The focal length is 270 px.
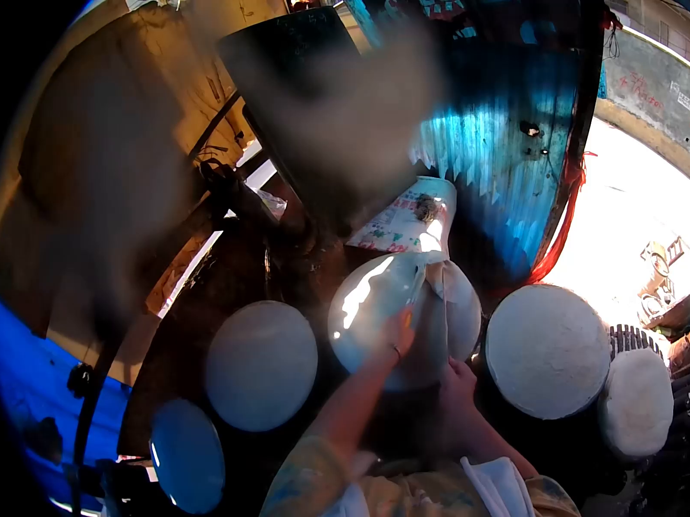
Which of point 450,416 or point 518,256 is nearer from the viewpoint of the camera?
point 450,416

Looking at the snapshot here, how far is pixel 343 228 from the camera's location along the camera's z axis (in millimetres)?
973

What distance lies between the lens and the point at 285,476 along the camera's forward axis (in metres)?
0.217

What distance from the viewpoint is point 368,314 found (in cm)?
63.1

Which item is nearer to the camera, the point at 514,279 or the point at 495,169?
the point at 495,169

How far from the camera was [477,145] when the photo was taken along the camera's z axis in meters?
0.852

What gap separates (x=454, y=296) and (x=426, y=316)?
0.088m

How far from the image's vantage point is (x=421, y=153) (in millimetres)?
1044

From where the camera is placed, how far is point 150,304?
690 mm

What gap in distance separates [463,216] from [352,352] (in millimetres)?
885

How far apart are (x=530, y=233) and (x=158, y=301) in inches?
59.04

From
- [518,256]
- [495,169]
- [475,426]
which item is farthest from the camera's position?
[518,256]

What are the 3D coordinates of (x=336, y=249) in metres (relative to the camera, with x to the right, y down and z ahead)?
(-0.029, -0.032, 0.898)

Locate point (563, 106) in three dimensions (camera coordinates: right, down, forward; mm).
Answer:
(663, -518, 524)

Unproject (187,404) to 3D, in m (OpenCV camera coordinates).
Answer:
(-0.485, 0.407, 0.593)

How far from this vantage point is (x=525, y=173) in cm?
79.2

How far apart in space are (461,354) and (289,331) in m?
0.425

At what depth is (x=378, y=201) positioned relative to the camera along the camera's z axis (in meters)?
1.028

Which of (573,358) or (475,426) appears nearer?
(475,426)

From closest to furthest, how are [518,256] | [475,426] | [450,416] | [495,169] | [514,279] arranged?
[475,426]
[450,416]
[495,169]
[518,256]
[514,279]

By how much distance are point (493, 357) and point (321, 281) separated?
1.935 ft

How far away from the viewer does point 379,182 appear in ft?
3.268

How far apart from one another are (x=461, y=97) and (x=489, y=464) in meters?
1.033
